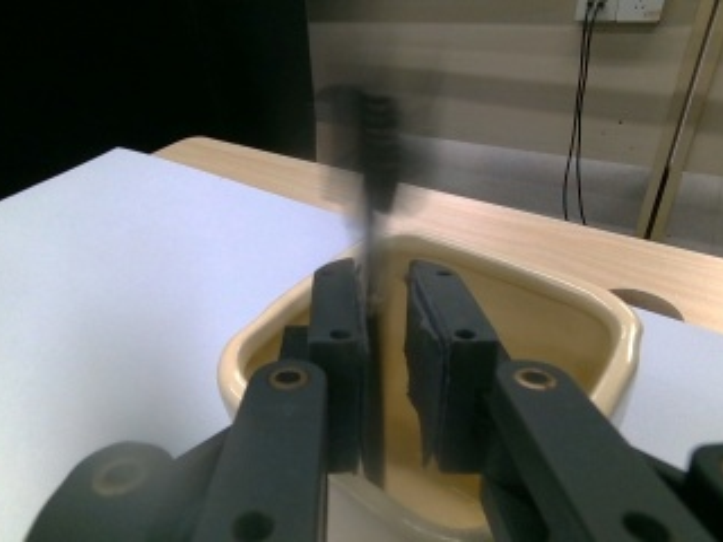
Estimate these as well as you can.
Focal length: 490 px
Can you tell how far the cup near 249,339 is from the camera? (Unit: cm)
12.3
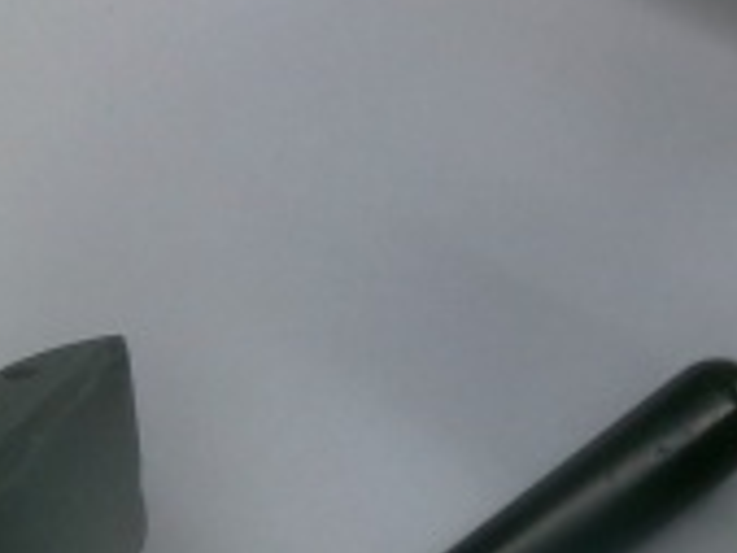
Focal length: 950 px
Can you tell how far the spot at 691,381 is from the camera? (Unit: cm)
13.6
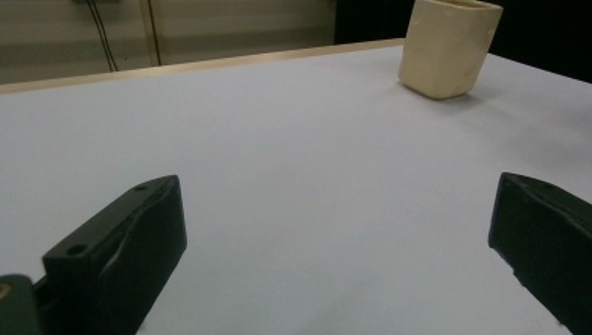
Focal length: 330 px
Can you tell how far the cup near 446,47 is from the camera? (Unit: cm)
37.1
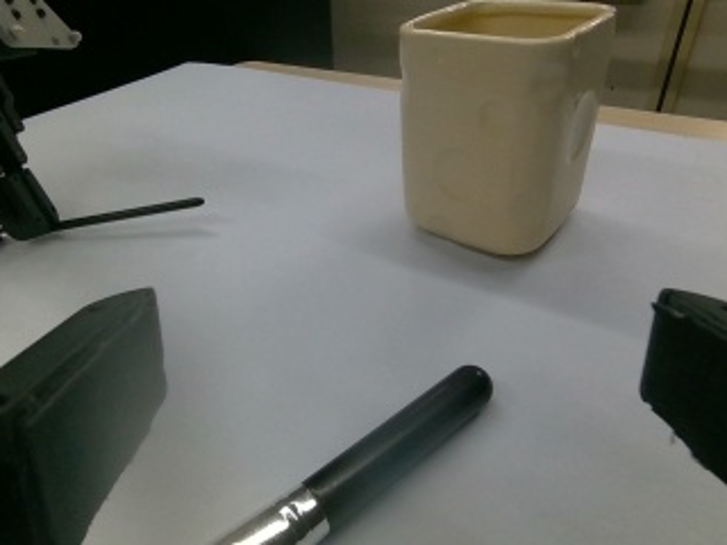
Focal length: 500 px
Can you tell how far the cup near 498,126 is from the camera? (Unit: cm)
21.5
